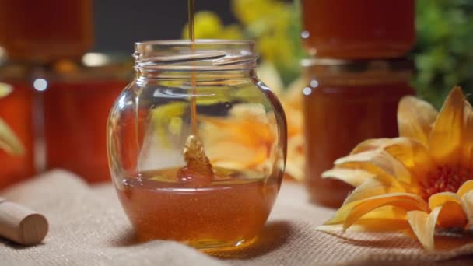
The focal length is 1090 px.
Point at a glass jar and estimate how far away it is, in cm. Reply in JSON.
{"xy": [197, 144], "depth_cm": 55.3}
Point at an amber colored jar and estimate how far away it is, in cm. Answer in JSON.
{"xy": [347, 113], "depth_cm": 62.8}
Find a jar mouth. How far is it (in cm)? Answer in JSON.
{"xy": [194, 54], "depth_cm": 54.0}
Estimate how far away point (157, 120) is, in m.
0.56
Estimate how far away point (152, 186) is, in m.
0.54
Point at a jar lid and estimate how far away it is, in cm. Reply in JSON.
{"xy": [356, 65], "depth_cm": 62.4}
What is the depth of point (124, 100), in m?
0.56
